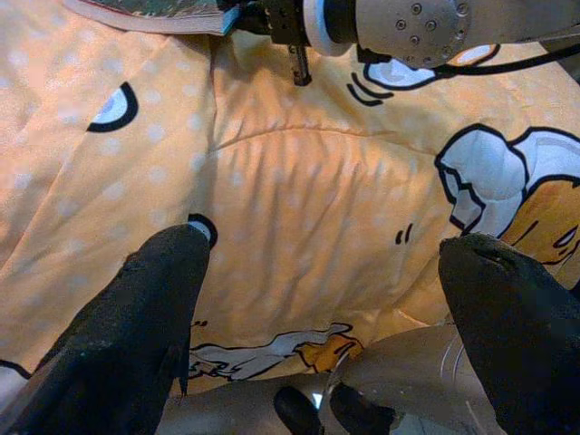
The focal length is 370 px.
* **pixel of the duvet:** (299, 208)
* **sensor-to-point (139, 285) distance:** 6.8 cm
